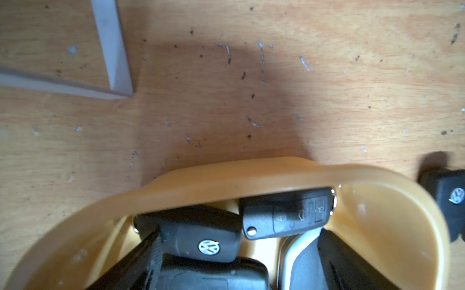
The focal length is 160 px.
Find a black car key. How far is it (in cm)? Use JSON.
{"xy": [283, 213], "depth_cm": 10.3}
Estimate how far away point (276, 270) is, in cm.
13.1
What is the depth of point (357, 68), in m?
0.117
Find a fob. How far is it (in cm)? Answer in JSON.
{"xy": [184, 274], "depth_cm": 9.7}
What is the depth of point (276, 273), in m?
0.131
